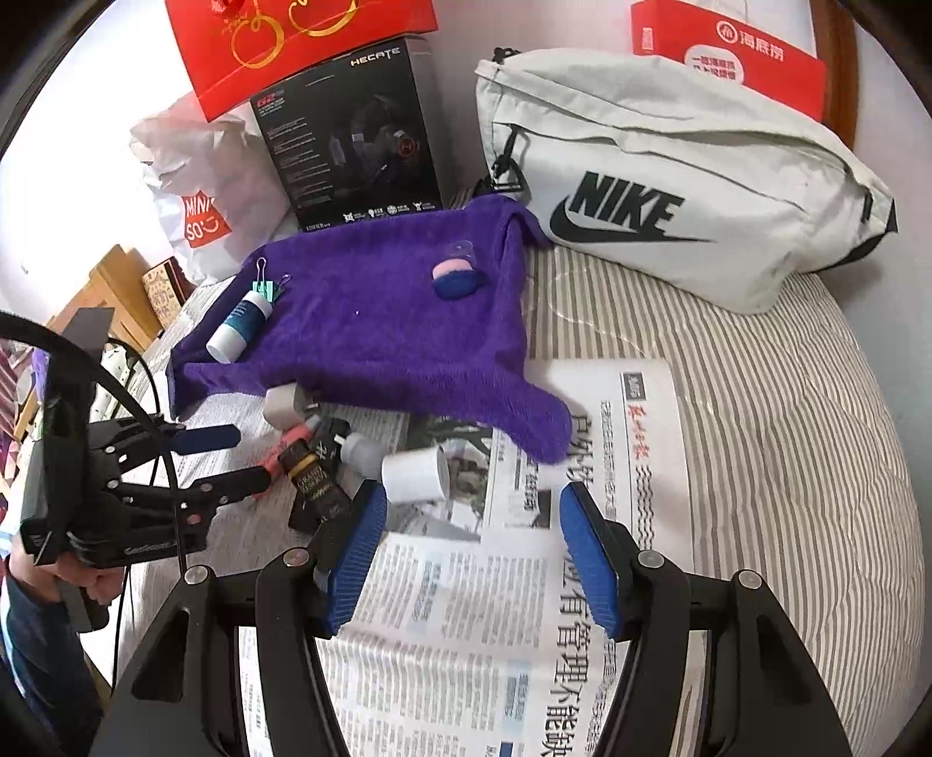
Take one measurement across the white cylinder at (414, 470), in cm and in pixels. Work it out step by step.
Real size ~ 2.7 cm
Edge pixels: (412, 451), (418, 501)
Apparent size = sqrt((418 - 412)**2 + (501 - 451)**2) = 50 px
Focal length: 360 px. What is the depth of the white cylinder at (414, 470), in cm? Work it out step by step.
Depth = focal length * real size / apparent size = 360 * 2.7 / 50 = 19.4 cm
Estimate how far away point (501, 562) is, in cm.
17.1
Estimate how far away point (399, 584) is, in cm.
17.0
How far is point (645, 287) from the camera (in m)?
0.277
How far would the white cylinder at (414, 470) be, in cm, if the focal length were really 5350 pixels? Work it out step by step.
Depth = focal length * real size / apparent size = 5350 * 2.7 / 50 = 288.9 cm
